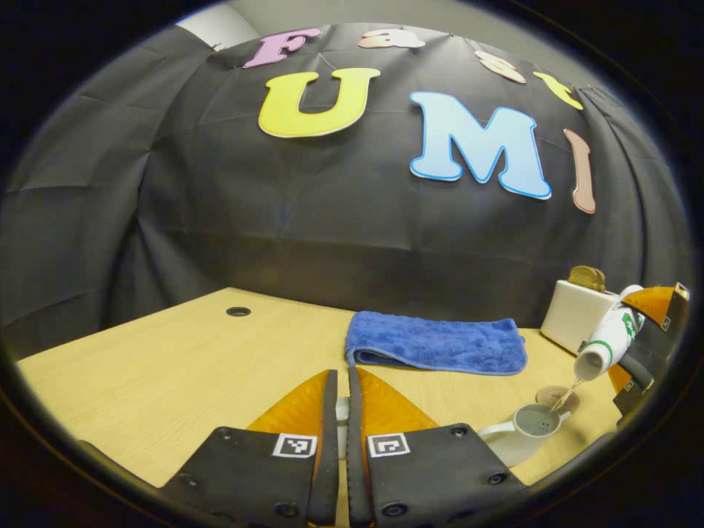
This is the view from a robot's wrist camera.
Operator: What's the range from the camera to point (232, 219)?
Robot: 601 mm
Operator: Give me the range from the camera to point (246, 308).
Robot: 564 mm
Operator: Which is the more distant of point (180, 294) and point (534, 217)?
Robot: Point (180, 294)
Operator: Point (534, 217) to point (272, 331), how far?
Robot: 727 mm
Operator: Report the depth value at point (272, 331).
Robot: 457 mm
